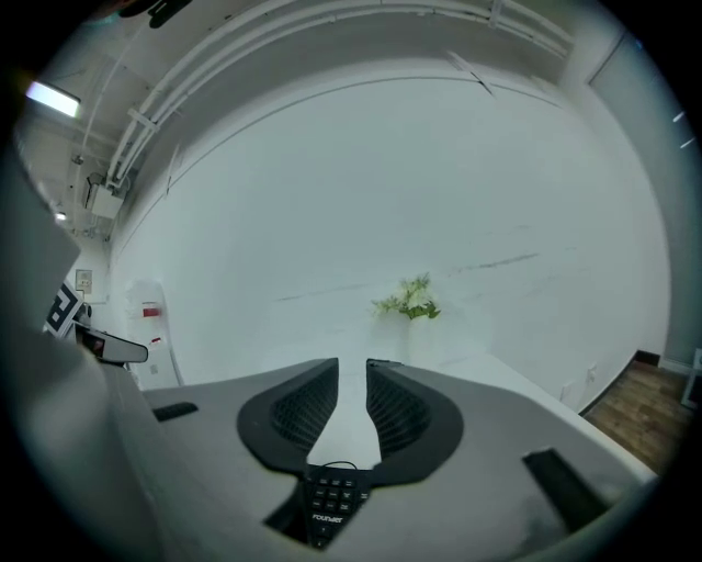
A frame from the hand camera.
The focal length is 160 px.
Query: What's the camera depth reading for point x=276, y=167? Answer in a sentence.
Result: Along the camera's viewing axis, point x=276, y=167 is 0.67 m out.
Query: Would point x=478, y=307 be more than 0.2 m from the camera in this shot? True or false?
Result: true
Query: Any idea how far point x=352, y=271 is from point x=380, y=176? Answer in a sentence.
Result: The vector from point x=352, y=271 to point x=380, y=176 has a length of 0.38 m.
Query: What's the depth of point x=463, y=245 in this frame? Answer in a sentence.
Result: From the look of it, point x=463, y=245 is 0.50 m from the camera.
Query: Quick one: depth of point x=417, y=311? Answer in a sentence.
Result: The camera is separated from point x=417, y=311 by 0.42 m.
